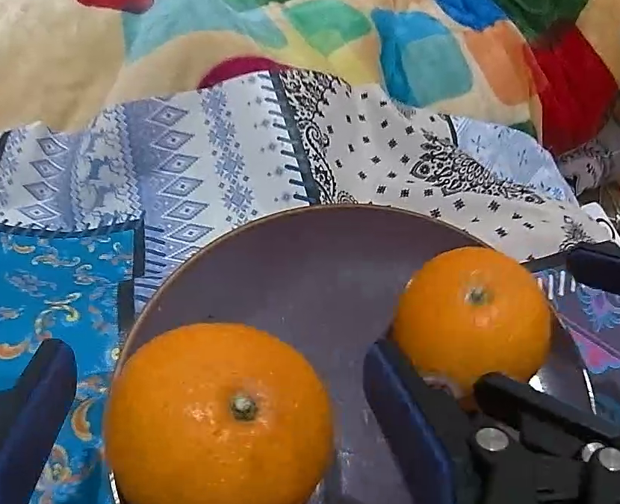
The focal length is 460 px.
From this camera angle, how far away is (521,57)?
0.469 m

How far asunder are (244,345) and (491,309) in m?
0.086

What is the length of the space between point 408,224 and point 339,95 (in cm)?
15.8

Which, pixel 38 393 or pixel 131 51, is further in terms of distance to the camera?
pixel 131 51

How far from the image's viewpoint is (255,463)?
10.3 centimetres

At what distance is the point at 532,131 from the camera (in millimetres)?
466

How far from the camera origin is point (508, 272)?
163mm

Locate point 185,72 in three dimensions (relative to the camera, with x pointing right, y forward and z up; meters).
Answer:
(-0.085, 0.299, 0.127)

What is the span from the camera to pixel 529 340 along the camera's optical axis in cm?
14.9

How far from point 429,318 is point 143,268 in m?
0.177

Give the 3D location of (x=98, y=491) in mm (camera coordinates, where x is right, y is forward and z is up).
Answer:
(-70, 134, -87)

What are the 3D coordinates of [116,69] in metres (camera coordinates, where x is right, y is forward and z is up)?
(-0.154, 0.331, 0.151)

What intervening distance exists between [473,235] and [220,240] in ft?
0.393

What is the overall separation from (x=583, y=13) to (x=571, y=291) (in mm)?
439

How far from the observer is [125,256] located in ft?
0.875

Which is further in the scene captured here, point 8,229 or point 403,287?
point 8,229

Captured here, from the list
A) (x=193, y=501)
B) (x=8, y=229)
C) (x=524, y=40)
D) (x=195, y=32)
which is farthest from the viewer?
(x=524, y=40)

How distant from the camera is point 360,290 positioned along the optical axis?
0.650ft

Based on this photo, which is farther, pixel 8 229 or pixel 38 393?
pixel 8 229

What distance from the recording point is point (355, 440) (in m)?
0.161

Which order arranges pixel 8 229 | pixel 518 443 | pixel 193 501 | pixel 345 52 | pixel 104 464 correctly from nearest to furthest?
pixel 518 443, pixel 193 501, pixel 104 464, pixel 8 229, pixel 345 52

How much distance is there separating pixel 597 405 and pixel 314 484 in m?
0.166

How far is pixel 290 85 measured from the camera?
1.004ft
